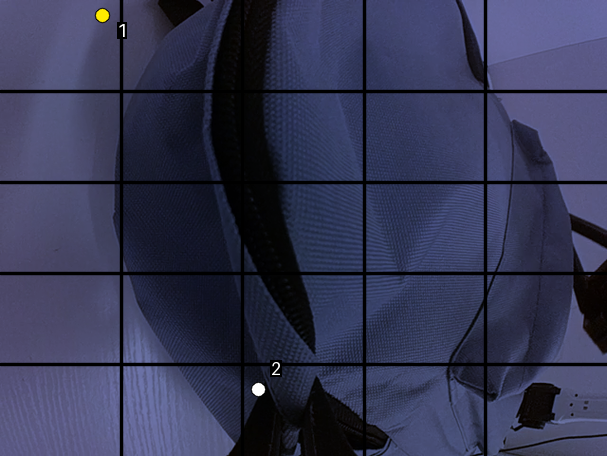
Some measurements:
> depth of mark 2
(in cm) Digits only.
8.3
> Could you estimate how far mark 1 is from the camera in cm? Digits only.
14.0
